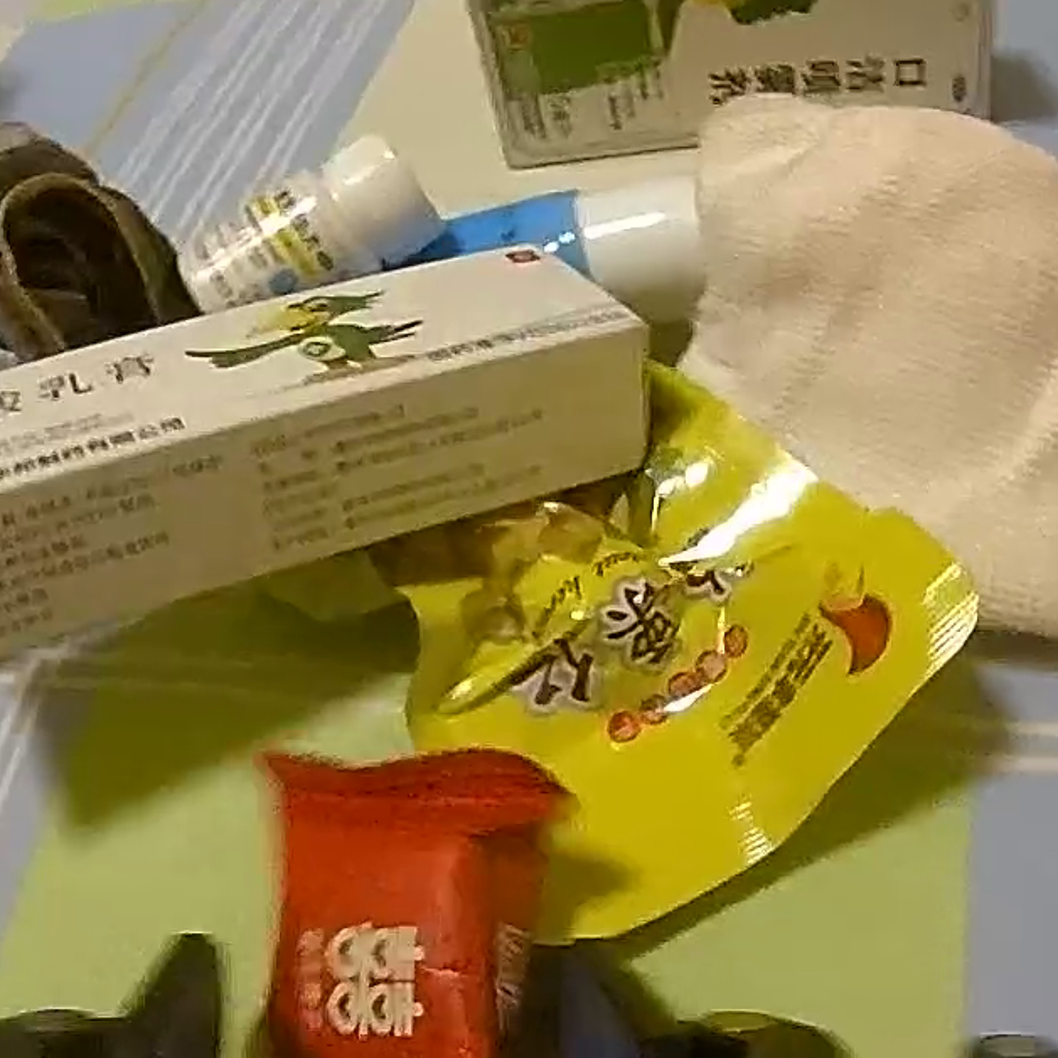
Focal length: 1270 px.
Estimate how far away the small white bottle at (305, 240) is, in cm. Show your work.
Actual span ~ 4.6 cm
Opposite edges: (196, 296), (416, 184)
Apparent span = sqrt((416 - 196)**2 + (296 - 184)**2) = 247 px
Depth = focal length * actual span / apparent span = 1270 * 4.6 / 247 = 23.7 cm
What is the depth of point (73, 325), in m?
0.222
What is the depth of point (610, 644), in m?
0.183
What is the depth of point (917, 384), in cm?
17.4
